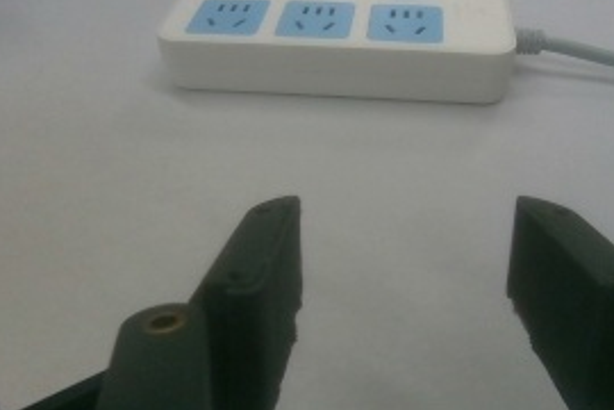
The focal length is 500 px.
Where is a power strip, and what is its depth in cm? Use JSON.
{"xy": [362, 37], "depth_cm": 22.3}
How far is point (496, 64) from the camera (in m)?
0.22
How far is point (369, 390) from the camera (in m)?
0.15
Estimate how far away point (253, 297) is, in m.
0.07
